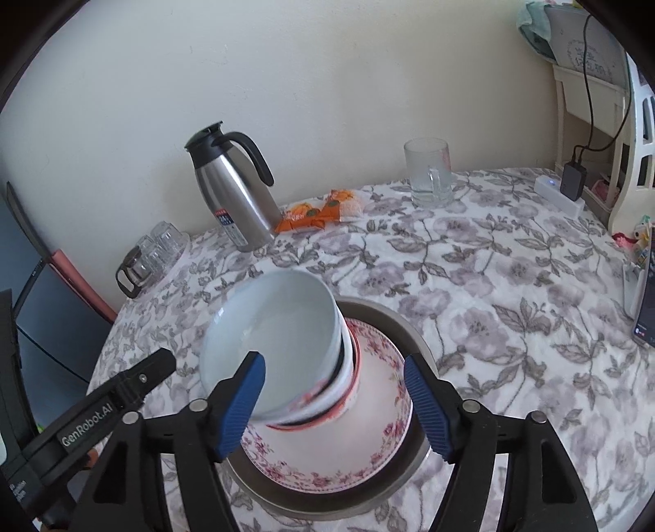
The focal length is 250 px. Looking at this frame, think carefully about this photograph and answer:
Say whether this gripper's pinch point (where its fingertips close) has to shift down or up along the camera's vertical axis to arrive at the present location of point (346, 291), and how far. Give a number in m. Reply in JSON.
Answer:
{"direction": "up", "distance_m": 0.032}

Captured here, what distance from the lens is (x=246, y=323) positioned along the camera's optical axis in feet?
0.665

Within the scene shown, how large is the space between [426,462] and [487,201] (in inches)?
17.06

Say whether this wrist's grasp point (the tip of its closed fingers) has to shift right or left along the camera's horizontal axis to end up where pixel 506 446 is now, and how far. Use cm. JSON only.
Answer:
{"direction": "right", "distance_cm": 5.6}

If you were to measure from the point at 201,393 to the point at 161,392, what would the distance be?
0.112m

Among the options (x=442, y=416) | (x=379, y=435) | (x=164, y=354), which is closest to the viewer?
(x=442, y=416)

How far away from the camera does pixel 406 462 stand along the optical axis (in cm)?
15.4

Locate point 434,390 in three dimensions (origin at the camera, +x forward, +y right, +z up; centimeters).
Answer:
(8.1, 3.7, -3.7)

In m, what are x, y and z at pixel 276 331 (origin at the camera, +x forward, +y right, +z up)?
(0.192, -0.043, -0.034)

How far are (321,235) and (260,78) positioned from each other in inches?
15.05

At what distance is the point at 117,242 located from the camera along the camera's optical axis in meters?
0.756

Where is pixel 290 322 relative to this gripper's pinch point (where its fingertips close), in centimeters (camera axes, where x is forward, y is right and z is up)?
(6.2, -3.3, 1.1)

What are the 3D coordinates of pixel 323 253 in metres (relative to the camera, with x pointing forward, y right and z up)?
(0.427, -0.015, 0.060)

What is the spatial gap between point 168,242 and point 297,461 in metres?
0.662

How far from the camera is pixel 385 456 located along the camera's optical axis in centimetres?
16.5

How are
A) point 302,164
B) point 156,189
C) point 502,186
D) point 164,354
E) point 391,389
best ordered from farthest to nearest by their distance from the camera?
point 156,189
point 302,164
point 502,186
point 391,389
point 164,354

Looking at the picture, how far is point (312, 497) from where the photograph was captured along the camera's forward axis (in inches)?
6.12

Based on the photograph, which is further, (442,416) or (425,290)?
(425,290)

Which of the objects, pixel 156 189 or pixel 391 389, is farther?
pixel 156 189

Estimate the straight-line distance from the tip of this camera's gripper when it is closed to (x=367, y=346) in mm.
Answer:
131

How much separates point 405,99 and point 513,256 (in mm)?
384

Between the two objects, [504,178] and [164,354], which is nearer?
[164,354]

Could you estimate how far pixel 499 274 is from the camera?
28.6 cm

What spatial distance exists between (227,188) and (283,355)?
377mm

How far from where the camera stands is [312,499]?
154mm

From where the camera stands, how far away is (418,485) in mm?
176

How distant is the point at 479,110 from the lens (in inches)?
15.05
